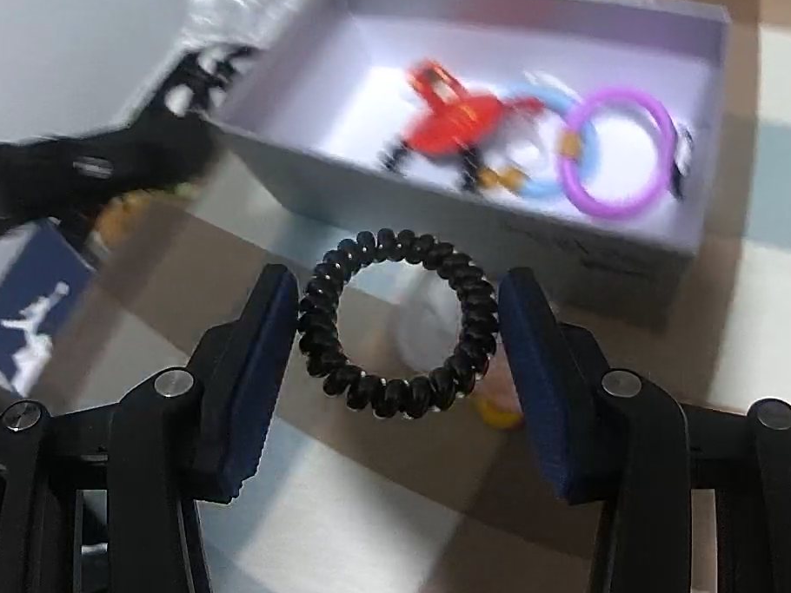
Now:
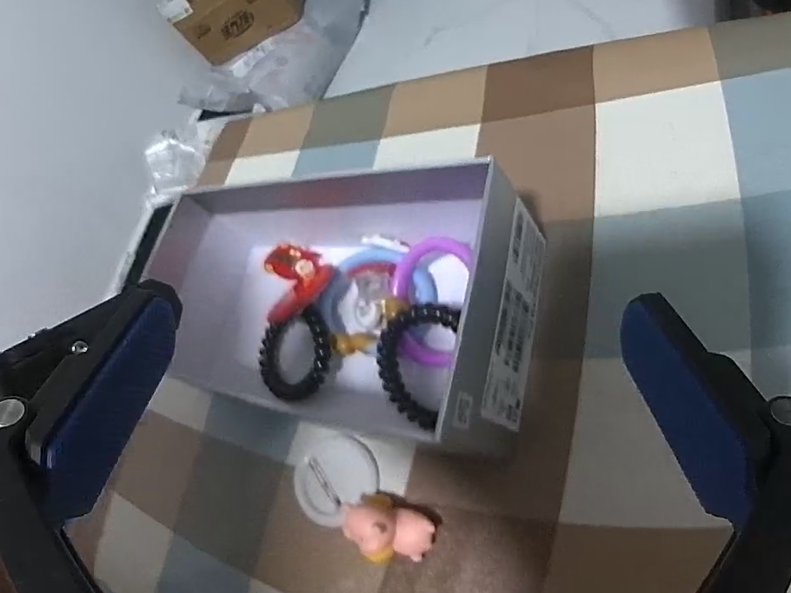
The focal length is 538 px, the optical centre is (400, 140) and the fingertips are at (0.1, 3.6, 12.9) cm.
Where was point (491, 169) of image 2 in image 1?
[728, 21]
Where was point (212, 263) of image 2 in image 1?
[333, 66]
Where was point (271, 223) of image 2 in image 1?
[417, 37]
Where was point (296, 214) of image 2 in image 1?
[464, 29]
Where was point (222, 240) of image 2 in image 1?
[350, 44]
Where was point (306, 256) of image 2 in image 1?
[450, 81]
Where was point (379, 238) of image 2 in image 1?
[552, 78]
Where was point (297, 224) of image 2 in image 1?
[455, 43]
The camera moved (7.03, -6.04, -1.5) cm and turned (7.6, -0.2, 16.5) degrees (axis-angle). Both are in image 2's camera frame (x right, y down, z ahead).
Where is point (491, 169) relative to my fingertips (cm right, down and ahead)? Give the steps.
Match in image 1: (728, 21)
Lens distortion: too large to triangulate
Depth by eye ≈ 17.9 cm
Right of the camera = (x - centre x) × depth / focal length = (491 - 400) × 17.9 / 538 = 3.0 cm
Down from the camera = (y - centre y) × depth / focal length = (169 - 140) × 17.9 / 538 = 1.0 cm
From the fingertips = (right, down, depth) - fingertips = (3.0, 1.0, 17.9) - (0.1, 3.6, 12.9) = (2.9, -2.6, 5.0) cm
If I closed now, would that point be between the fingertips? no
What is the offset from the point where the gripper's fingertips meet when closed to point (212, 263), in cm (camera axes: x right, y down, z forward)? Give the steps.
Match in image 1: (333, 66)
Lens distortion: too large to triangulate
Depth by eye ≈ 28.4 cm
Right of the camera ≈ -10.6 cm
Down from the camera ≈ 6.9 cm
From the fingertips = (right, down, depth) - fingertips = (-10.6, 6.9, 28.4) - (0.1, 3.6, 12.9) = (-10.7, 3.3, 15.5) cm
If I closed now, would that point be between the fingertips? no
